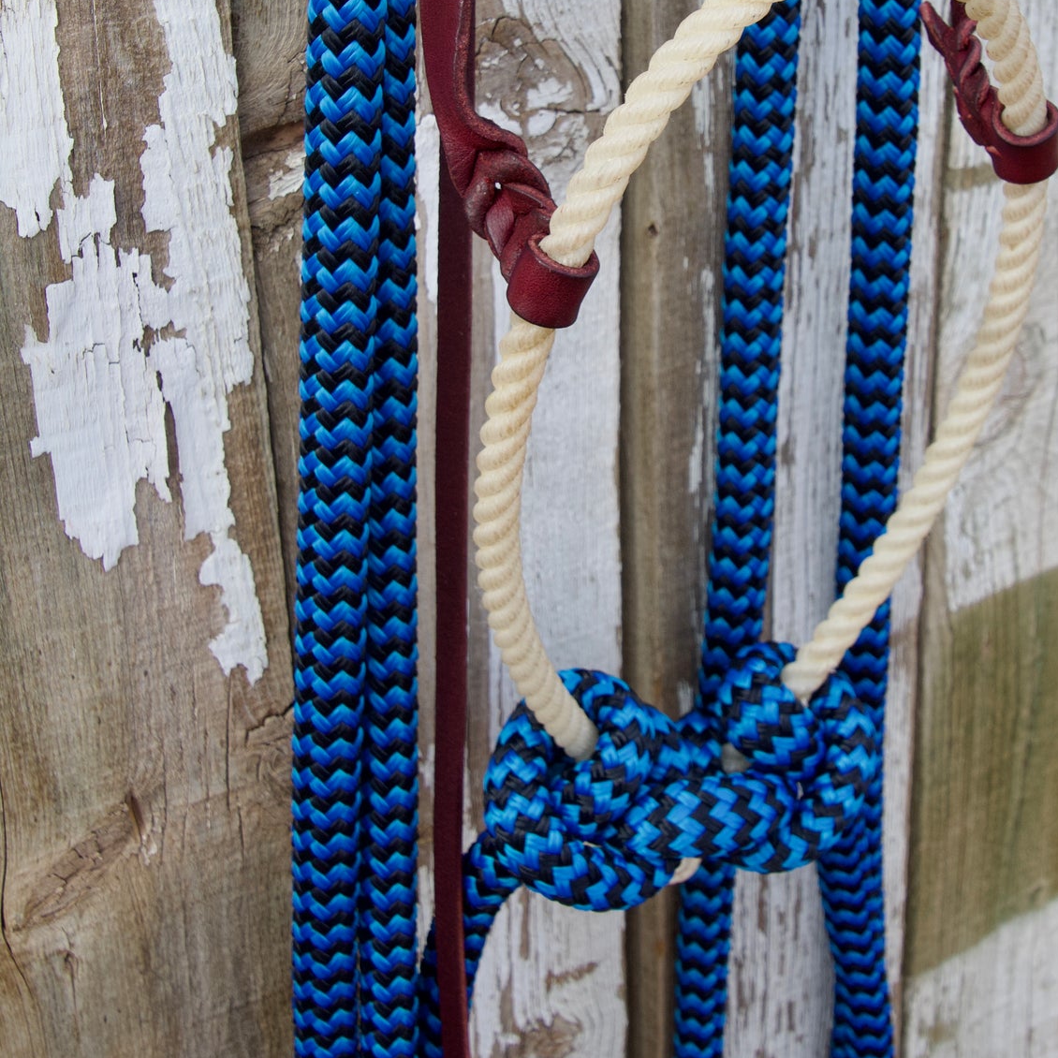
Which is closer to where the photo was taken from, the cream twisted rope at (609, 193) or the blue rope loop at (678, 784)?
The cream twisted rope.
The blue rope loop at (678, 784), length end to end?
12.1 centimetres.
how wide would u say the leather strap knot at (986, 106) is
2.7 centimetres.
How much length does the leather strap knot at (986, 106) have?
6.0 centimetres.
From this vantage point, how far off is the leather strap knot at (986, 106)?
62.1 centimetres.
